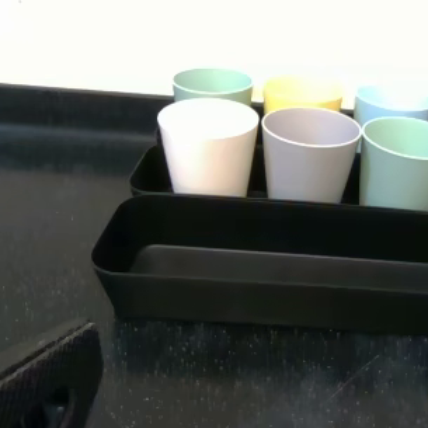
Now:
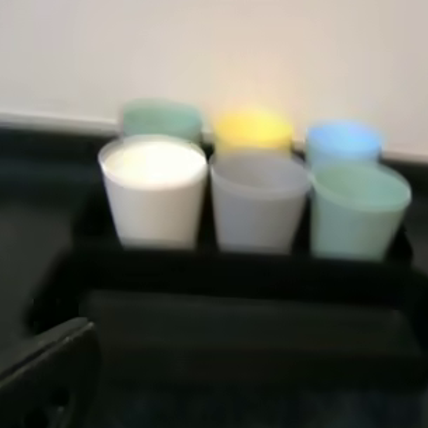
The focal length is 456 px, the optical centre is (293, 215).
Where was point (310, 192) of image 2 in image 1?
[360, 147]
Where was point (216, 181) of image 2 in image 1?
[268, 133]
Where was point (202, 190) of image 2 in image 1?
[253, 144]
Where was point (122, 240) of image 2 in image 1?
[178, 194]
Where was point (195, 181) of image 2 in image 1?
[247, 134]
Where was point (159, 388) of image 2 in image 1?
[215, 326]
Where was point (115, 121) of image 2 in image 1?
[171, 87]
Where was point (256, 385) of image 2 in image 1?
[308, 326]
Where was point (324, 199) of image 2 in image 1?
[375, 150]
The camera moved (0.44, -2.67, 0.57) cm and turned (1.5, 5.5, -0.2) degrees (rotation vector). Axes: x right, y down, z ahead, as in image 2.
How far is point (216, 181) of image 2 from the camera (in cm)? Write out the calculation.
In image 1: (268, 133)
Lens distortion: small
With the camera's turn undone = (268, 133) rotated by (-1.5, -5.5, 0.2) degrees = (224, 144)
Shift in y = 144 − 181 = -37 px
Pixels from centre = 144 − 215 = -71 px
Depth = (focal length × move down − pixels from centre × move ahead) ÷ shift = (456 × (-2.67) − (-71) × 0.57) ÷ (-37) = (-1217.52 − (-40.47)) ÷ (-37) = -1177.05 ÷ (-37) = 31.8 cm
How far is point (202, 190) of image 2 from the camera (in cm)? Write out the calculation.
In image 1: (253, 144)
Lens distortion: small
With the camera's turn undone = (253, 144) rotated by (-1.5, -5.5, 0.2) degrees = (209, 155)
Shift in y = 155 − 190 = -35 px
Pixels from centre = 155 − 215 = -60 px
Depth = (focal length × move down − pixels from centre × move ahead) ÷ shift = (456 × (-2.67) − (-60) × 0.57) ÷ (-35) = (-1217.52 − (-34.2)) ÷ (-35) = -1183.32 ÷ (-35) = 33.8 cm
